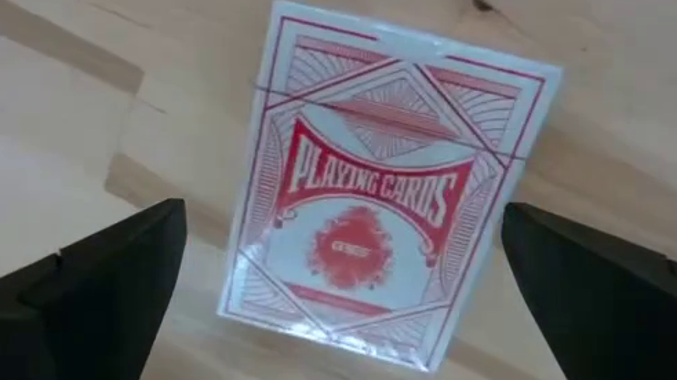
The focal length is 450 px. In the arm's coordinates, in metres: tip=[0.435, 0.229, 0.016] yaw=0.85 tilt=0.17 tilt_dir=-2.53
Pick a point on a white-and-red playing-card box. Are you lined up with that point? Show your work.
White-and-red playing-card box: pixel (401, 112)
Going straight down, the gripper lands at: (348, 210)
Error right in the image ≈ 0.012 m
Error up in the image ≈ 0.026 m
Image right, in the arm's axes = (cos(yaw), sin(yaw)) = (cos(0.85), sin(0.85)) = (0.660, 0.751)
Image up, in the arm's axes = (-sin(yaw), cos(yaw)) = (-0.751, 0.660)
Move = error right × image right + error up × image up = 0.012 × (0.660, 0.751) + 0.026 × (-0.751, 0.660) = (-0.012, 0.026) m
Goal = tip + move = (0.435, 0.229) + (-0.012, 0.026) = (0.423, 0.255) m
Length of the move = √((-0.012)² + 0.026²) = 0.029 m
Lined up (within 0.02 m)? 0.029 ≥ 0.02, so no
